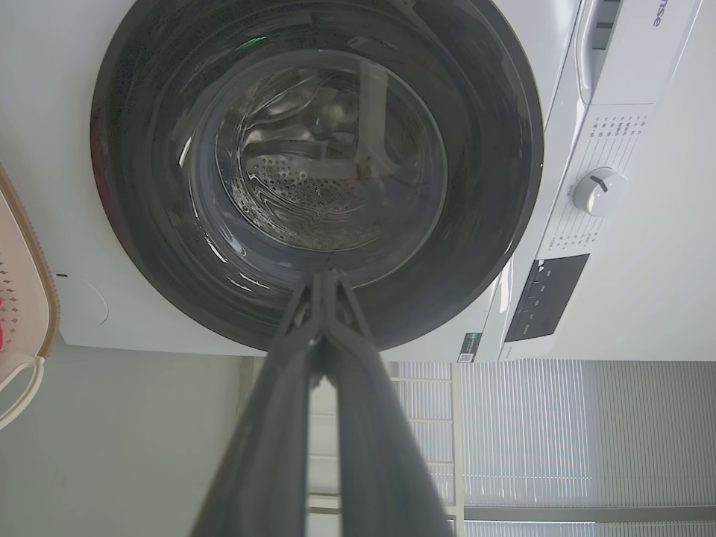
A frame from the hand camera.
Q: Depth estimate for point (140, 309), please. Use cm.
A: 55.2cm
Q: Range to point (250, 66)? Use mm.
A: 380mm
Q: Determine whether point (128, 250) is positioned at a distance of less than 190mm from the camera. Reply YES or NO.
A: NO
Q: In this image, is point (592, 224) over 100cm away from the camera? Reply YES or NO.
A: NO
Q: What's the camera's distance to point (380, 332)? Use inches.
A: 20.7in
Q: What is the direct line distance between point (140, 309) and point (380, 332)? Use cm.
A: 37.7cm
